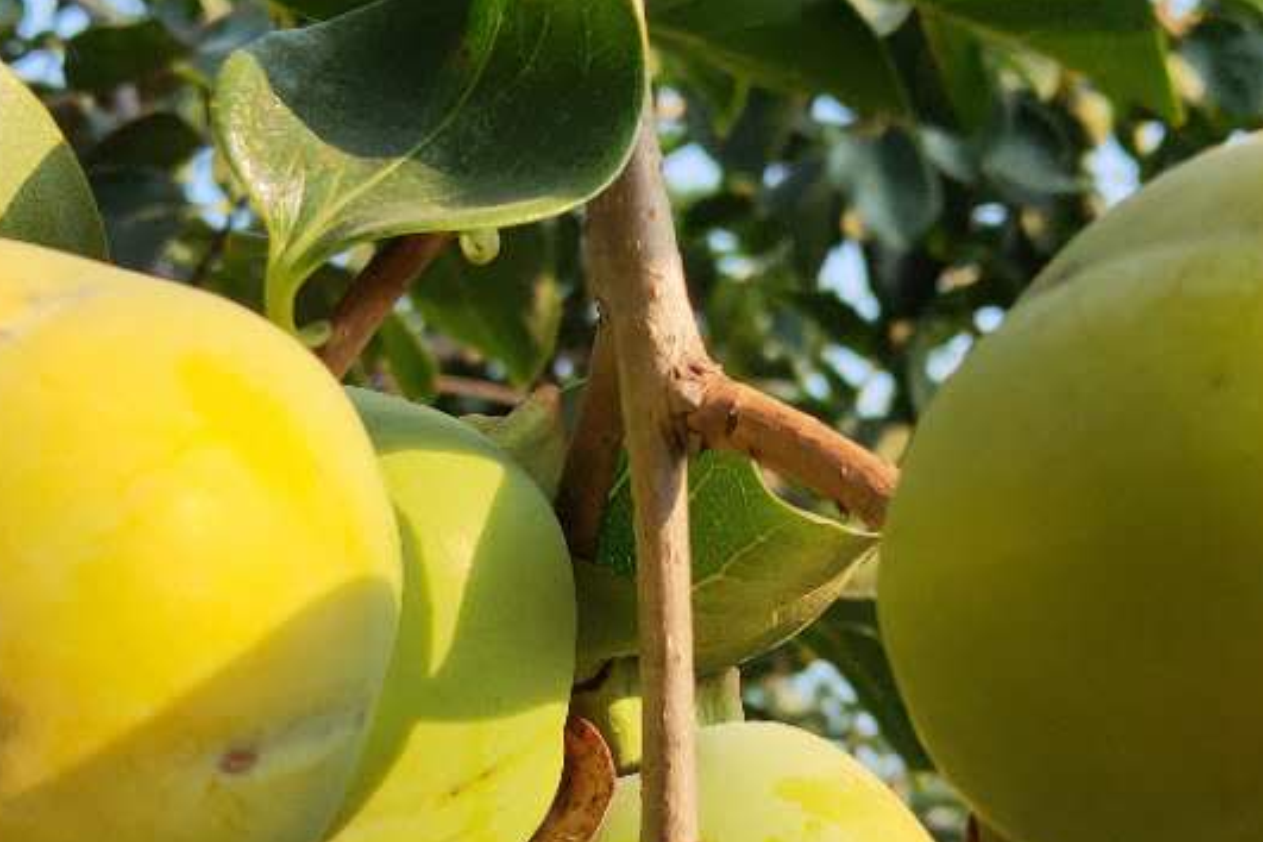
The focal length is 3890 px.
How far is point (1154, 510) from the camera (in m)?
0.277
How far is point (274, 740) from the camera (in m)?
0.304
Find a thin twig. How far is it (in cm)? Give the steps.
Location: (786, 441)
Edges: (676, 381), (886, 498)
Size in pixels = sqrt((886 - 676)^2 + (498 - 381)^2) = 240 px
True size: about 2.1 cm
Distance = focal length * true size / size in pixels = 3890 * 2.1 / 240 = 34.0 cm
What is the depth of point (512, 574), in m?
0.381
